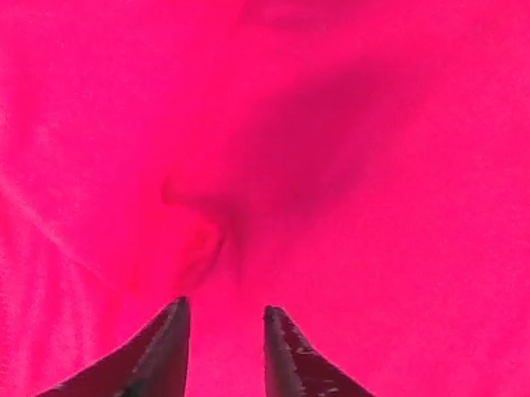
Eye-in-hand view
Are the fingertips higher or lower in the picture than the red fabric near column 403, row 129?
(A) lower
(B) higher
A
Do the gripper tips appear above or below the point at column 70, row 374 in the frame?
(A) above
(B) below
A
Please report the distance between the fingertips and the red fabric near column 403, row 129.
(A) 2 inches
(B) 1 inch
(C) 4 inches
C
